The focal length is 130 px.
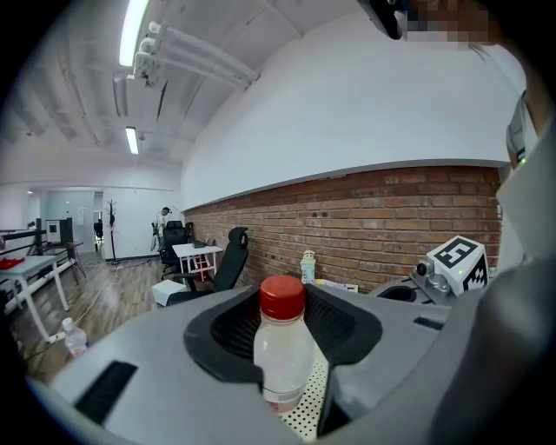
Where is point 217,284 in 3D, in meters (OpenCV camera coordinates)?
(-0.575, 0.599, 1.095)

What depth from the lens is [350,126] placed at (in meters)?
0.559

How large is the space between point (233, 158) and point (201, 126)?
200.6 cm

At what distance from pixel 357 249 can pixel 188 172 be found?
12.783 ft

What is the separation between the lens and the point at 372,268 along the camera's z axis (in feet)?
2.048

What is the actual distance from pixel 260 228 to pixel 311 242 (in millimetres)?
536

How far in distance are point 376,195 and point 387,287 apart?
2.069 feet

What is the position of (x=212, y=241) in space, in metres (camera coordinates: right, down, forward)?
(-1.064, 0.326, 1.957)

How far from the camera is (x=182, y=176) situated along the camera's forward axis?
3437 millimetres

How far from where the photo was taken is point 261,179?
1.014m

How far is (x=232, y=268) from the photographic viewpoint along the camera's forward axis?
3.316ft

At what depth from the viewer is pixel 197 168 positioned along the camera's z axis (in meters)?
2.274

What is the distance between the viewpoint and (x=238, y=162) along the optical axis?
1.235 metres

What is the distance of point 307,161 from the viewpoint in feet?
2.436

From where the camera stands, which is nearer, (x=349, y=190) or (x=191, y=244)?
(x=349, y=190)

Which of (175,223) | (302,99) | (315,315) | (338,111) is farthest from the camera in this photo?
(175,223)

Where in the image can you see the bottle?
(283,348)
